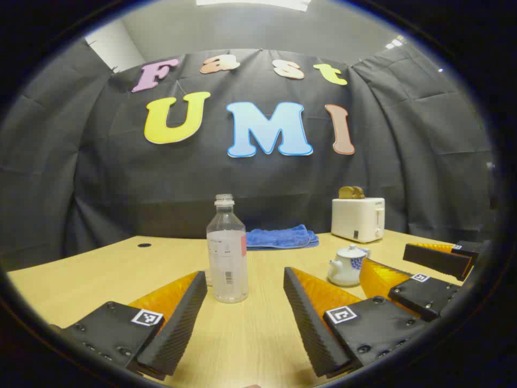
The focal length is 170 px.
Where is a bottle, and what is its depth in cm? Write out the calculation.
Location: (226, 232)
Edges: (208, 249), (245, 247)
Size in the image = sqrt((245 - 208)**2 + (249 - 247)**2) = 37 px
Real size ~ 6.0 cm
Distance = focal length * real size / size in the image = 170 * 6.0 / 37 = 27.6 cm
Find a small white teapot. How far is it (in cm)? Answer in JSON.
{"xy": [346, 265], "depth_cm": 24.9}
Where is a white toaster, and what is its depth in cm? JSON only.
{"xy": [358, 224], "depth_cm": 51.1}
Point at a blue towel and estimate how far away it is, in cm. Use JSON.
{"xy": [295, 237], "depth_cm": 60.6}
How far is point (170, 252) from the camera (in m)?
0.567
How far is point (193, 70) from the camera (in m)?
0.741
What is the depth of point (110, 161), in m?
0.721
